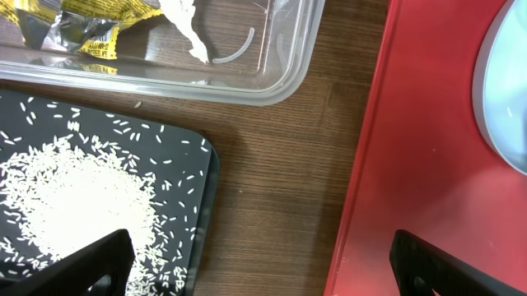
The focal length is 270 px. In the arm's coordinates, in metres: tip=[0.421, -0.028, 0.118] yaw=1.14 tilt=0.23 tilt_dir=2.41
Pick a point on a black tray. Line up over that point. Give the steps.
Black tray: pixel (193, 156)
Going straight down, the gripper lands at: (251, 154)
Offset right in the picture ≈ -0.047 m
Offset up in the picture ≈ 0.000 m
Picture right, in the arm's axes = (cos(yaw), sin(yaw)) = (cos(1.14), sin(1.14)) = (0.418, 0.909)
Picture up, in the arm's axes = (-sin(yaw), cos(yaw)) = (-0.909, 0.418)
Move = offset right · picture right + offset up · picture up = -0.047 · (0.418, 0.909) + 0.000 · (-0.909, 0.418) = (-0.020, -0.043) m
Goal = tip + move = (0.421, -0.028) + (-0.020, -0.043) = (0.401, -0.071) m
Length of the move = √((-0.020)² + (-0.043)²) = 0.047 m
Lined up before moving (within 0.02 m)? 0.047 ≥ 0.02, so no
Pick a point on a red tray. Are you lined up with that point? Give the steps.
Red tray: pixel (436, 188)
Going straight down, the gripper lands at: (251, 154)
Offset right in the picture ≈ 0.168 m
Offset up in the picture ≈ -0.034 m
Picture right, in the arm's axes = (cos(yaw), sin(yaw)) = (cos(1.14), sin(1.14)) = (0.418, 0.909)
Picture up, in the arm's axes = (-sin(yaw), cos(yaw)) = (-0.909, 0.418)
Move = offset right · picture right + offset up · picture up = 0.168 · (0.418, 0.909) + (-0.034) · (-0.909, 0.418) = (0.101, 0.139) m
Goal = tip + move = (0.421, -0.028) + (0.101, 0.139) = (0.522, 0.111) m
Length of the move = √(0.101² + 0.139²) = 0.172 m
Lined up (within 0.02 m)? 0.172 ≥ 0.02, so no
